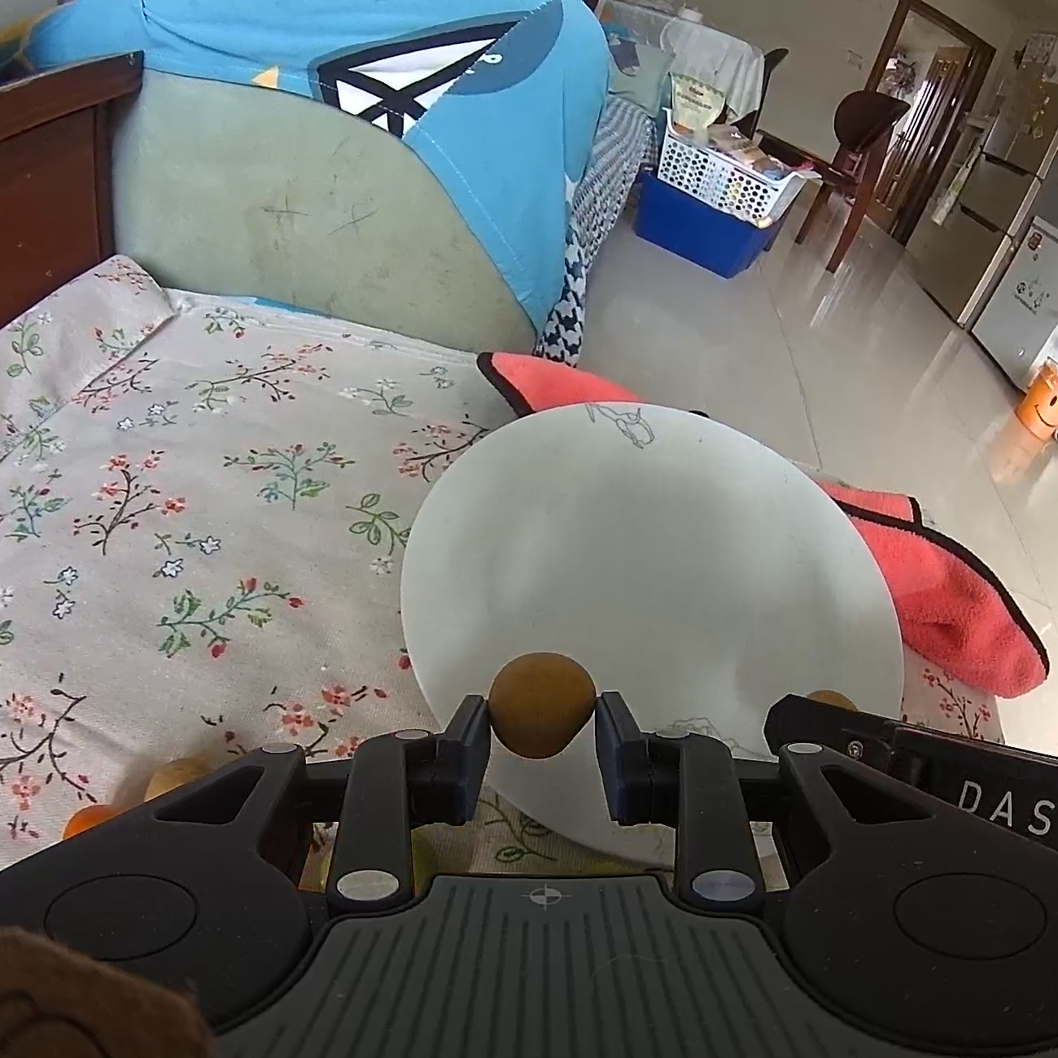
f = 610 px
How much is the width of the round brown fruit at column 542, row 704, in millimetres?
approx. 24 millimetres
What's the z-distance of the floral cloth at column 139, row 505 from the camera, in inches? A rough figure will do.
approx. 8 inches
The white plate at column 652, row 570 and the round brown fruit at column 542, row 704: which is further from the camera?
the white plate
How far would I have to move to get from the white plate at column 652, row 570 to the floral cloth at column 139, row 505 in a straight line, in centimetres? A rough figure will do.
approx. 22 centimetres
